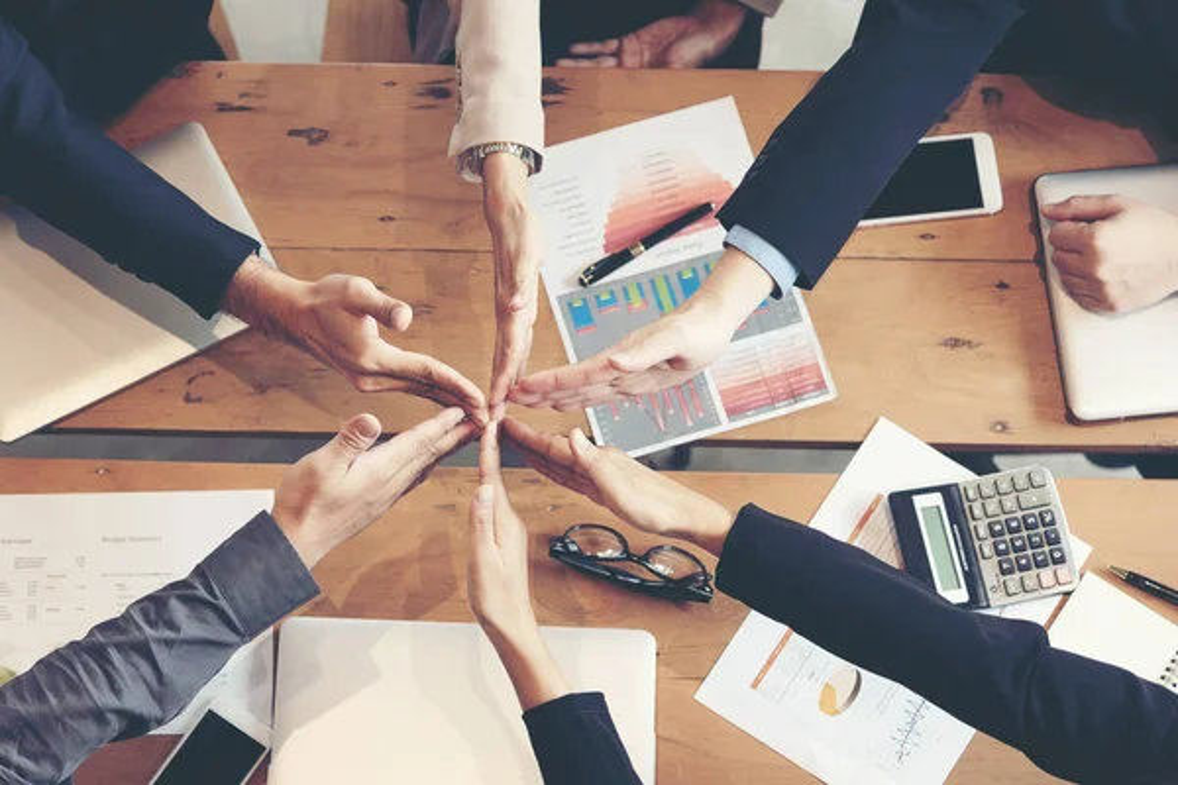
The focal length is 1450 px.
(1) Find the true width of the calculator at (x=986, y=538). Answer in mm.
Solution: 110 mm
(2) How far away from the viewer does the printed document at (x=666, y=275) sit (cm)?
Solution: 128.5 cm
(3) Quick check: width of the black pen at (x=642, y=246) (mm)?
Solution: 12 mm
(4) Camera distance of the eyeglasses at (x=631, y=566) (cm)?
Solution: 122.9 cm
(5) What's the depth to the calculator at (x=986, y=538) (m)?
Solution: 1.208 m
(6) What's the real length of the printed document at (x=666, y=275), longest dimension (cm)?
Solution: 28.5 cm
